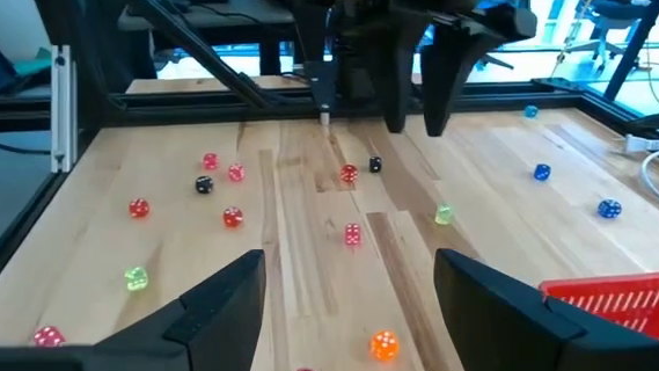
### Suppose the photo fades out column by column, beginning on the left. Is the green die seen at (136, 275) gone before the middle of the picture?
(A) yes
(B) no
(A)

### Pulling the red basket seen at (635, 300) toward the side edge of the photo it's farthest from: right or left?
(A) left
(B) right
(A)

